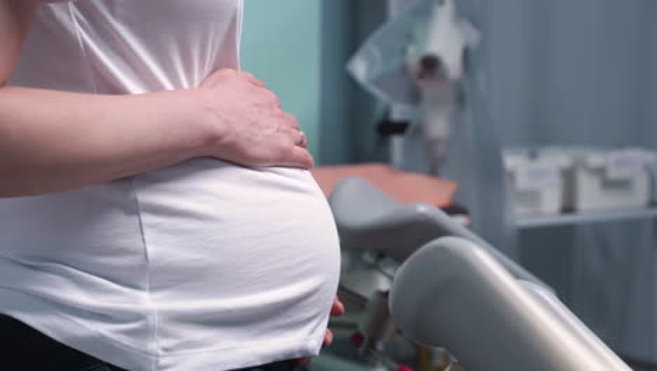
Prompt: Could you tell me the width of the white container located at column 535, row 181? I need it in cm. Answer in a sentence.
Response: The width across the white container located at column 535, row 181 works out to 17.5 cm.

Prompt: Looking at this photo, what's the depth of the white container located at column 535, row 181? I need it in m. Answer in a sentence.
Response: The white container located at column 535, row 181 lies at roughly 2.502 m from the camera.

